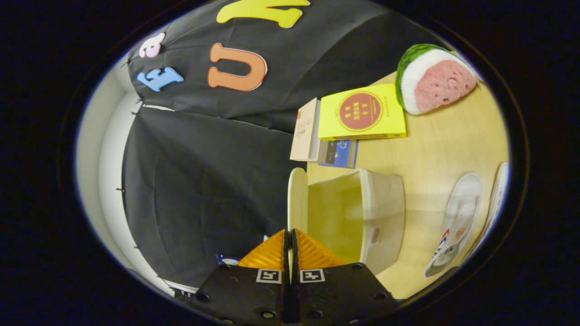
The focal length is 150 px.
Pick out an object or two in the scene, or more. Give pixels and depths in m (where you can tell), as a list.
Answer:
- counter [435, 149]
- plush watermelon slice [432, 79]
- storage box [362, 217]
- yellow book [362, 113]: 0.349 m

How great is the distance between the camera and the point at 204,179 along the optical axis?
2.751 feet

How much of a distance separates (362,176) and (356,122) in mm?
219

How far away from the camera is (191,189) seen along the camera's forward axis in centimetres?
79.8

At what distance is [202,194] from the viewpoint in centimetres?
82.4

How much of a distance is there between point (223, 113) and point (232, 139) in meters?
0.223

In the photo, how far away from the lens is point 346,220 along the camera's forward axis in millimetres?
394

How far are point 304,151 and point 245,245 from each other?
2.998ft

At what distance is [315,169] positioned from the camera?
699 millimetres

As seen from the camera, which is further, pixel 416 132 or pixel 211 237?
pixel 211 237

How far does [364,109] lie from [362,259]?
0.405m

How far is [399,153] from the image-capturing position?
1.013 ft

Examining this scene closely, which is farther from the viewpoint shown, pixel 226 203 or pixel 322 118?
pixel 226 203

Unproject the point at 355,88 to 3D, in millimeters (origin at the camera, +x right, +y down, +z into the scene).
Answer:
(265, -385, 510)

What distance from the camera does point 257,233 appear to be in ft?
3.045

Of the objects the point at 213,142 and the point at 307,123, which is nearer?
the point at 307,123

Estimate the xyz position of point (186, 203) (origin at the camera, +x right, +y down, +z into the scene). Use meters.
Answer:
(-0.745, 0.298, 0.771)

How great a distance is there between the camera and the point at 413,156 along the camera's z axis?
0.266 m
